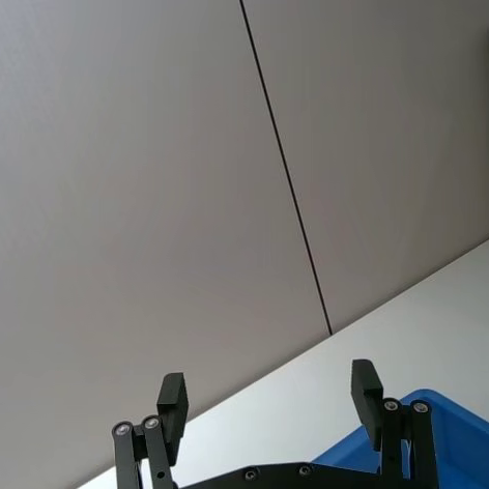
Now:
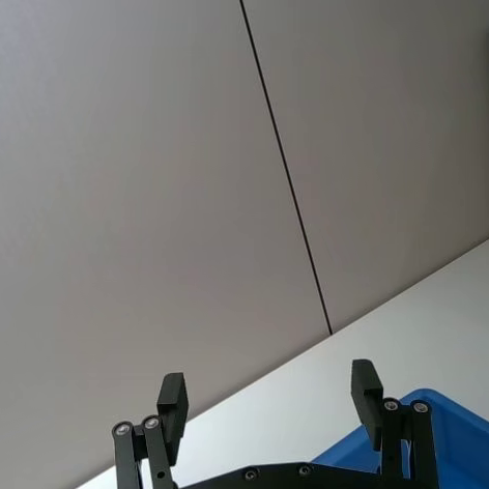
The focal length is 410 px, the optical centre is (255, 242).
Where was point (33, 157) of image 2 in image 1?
[34, 158]
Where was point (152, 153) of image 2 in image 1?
[153, 154]
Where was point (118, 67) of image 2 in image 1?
[119, 68]
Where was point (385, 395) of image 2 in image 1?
[385, 395]
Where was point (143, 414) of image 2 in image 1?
[143, 414]
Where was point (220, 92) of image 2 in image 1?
[220, 93]
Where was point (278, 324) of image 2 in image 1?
[278, 325]
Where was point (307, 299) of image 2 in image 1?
[307, 300]
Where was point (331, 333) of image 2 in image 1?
[331, 333]
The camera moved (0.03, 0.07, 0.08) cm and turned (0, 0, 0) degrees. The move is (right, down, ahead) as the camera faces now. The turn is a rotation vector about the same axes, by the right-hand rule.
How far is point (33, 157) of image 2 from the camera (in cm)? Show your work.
Match in image 1: (34, 158)
Lens distortion: small
With the camera's turn undone = (34, 158) rotated by (0, 0, 0) degrees = (34, 158)
Shift in x = 34 - 33 = 1 px, too small to triangulate
Depth ≈ 40.0 cm
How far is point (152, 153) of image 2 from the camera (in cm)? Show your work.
Match in image 1: (153, 154)
Lens distortion: small
With the camera's turn undone = (153, 154) rotated by (0, 0, 0) degrees = (153, 154)
Shift in x = 153 - 152 = 1 px, too small to triangulate
Depth ≈ 45.4 cm
